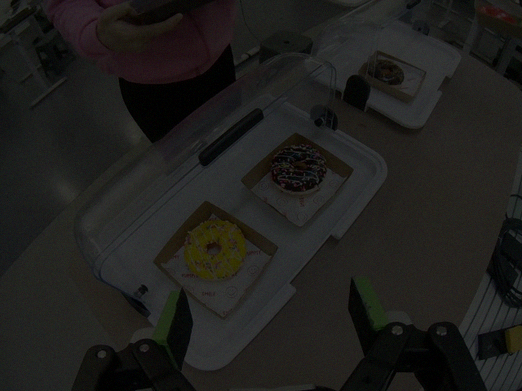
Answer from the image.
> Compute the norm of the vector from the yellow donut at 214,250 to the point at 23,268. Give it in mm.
roughly 1786mm
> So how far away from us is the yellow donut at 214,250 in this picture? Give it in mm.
roughly 429mm
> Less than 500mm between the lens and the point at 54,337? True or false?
false
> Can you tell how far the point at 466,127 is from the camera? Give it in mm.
roughly 555mm
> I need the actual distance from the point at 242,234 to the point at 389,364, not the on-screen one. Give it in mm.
roughly 386mm
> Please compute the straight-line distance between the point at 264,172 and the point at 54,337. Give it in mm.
roughly 1555mm
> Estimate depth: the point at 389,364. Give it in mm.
roughly 72mm
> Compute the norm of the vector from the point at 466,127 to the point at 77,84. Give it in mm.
roughly 3052mm
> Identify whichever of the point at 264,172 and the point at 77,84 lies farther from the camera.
the point at 77,84
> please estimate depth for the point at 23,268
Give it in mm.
roughly 1408mm
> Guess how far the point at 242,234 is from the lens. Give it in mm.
roughly 452mm
